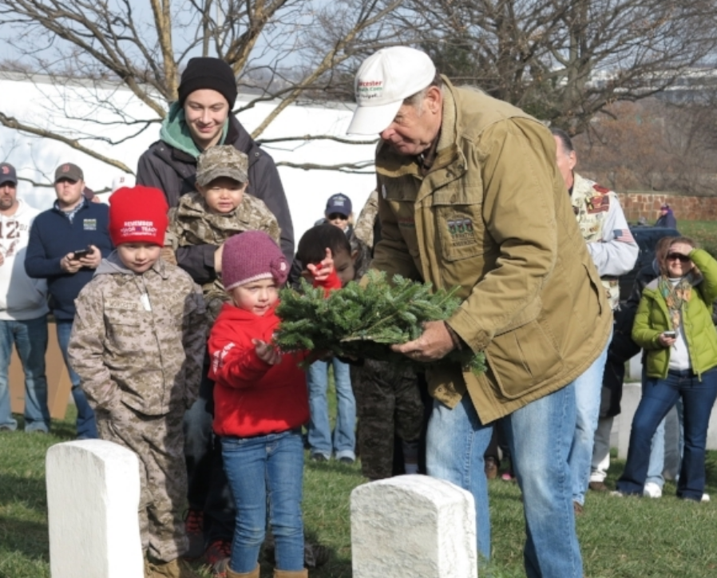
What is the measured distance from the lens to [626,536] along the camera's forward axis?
6613mm

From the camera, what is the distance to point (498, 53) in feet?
46.1

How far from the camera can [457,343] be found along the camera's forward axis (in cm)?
424

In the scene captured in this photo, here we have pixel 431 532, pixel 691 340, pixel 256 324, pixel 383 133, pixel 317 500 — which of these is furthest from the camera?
pixel 691 340

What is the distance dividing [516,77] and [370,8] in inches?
114

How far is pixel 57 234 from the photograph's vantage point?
1075 centimetres

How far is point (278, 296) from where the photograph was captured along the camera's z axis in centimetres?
498

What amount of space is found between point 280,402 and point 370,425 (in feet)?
6.55

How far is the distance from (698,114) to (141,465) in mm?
28010

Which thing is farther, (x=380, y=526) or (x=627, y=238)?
(x=627, y=238)

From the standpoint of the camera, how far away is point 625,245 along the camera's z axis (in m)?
7.59

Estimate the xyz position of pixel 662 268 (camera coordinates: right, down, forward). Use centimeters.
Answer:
(245, -16, 939)

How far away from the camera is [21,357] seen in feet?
38.9

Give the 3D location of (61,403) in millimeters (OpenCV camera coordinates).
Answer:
(-3458, 1332, 13539)

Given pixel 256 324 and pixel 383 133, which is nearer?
pixel 383 133

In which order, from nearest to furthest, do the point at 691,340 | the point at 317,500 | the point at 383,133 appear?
the point at 383,133, the point at 317,500, the point at 691,340

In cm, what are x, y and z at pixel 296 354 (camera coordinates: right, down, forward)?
(-25, 27, 476)

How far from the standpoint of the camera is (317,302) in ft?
14.0

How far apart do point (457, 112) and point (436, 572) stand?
80.7 inches

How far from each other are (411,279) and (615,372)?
5.71m

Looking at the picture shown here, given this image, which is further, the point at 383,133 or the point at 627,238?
the point at 627,238

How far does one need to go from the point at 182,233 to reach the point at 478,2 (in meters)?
8.25

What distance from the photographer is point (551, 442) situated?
450 cm
